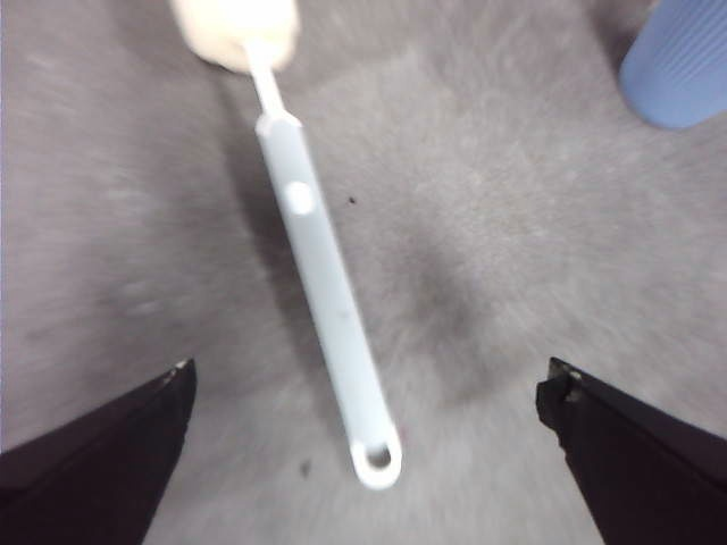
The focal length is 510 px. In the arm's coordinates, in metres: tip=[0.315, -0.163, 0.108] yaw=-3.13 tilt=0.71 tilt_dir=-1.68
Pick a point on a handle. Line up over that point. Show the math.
Handle: pixel (324, 285)
Where the gripper would land: (351, 406)
Offset right in the picture ≈ -0.012 m
Offset up in the picture ≈ 0.047 m
Picture right, in the arm's axes = (cos(yaw), sin(yaw)) = (cos(-3.13), sin(-3.13)) = (-1.000, -0.012)
Picture up, in the arm's axes = (-sin(yaw), cos(yaw)) = (0.012, -1.000)
Move = offset right × picture right + offset up × picture up = -0.012 × (-1.000, -0.012) + 0.047 × (0.012, -1.000) = (0.013, -0.047) m
New position = tip + move = (0.315, -0.163) + (0.013, -0.047) = (0.328, -0.210) m
Length of the move = √(0.013² + (-0.047)²) = 0.049 m
Already lined up (within 0.02 m)? 0.049 ≥ 0.02, so no
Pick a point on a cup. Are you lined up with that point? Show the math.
Cup: pixel (682, 63)
Where the gripper would land: (351, 406)
Offset right in the picture ≈ 0.153 m
Offset up in the picture ≈ 0.155 m
Picture right, in the arm's axes = (cos(yaw), sin(yaw)) = (cos(-3.13), sin(-3.13)) = (-1.000, -0.012)
Picture up, in the arm's axes = (-sin(yaw), cos(yaw)) = (0.012, -1.000)
Move = offset right × picture right + offset up × picture up = 0.153 × (-1.000, -0.012) + 0.155 × (0.012, -1.000) = (-0.151, -0.157) m
New position = tip + move = (0.315, -0.163) + (-0.151, -0.157) = (0.164, -0.320) m
Length of the move = √((-0.151)² + (-0.157)²) = 0.218 m
Lined up (within 0.02 m)? 0.218 ≥ 0.02, so no
